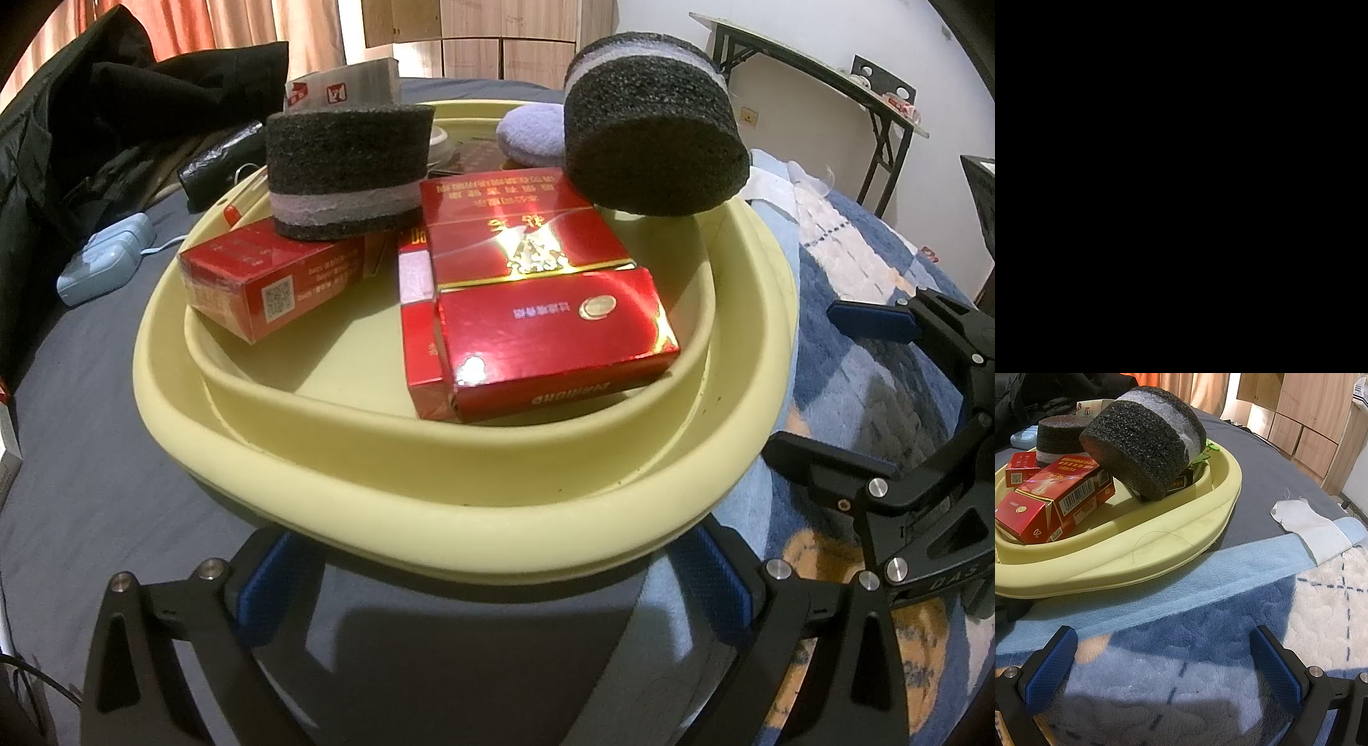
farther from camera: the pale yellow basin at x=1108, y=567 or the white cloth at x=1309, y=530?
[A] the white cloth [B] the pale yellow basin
A

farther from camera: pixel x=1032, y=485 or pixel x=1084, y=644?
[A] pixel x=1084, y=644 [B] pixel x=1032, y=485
B

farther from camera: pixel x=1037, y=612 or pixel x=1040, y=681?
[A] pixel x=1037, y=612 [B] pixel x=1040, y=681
A

